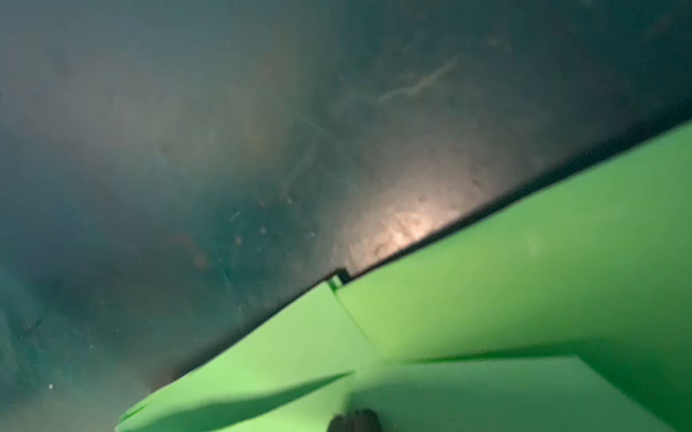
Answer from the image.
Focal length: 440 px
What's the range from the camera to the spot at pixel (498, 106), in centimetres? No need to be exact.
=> Roughly 7 centimetres from the viewpoint.
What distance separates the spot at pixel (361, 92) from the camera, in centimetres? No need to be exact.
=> Roughly 8 centimetres.
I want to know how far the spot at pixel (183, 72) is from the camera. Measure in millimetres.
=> It's 97 millimetres away.
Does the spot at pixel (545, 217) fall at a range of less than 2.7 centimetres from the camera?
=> No
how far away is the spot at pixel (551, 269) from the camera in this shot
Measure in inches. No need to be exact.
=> 3 inches or so.
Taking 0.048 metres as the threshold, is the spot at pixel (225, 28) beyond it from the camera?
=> Yes
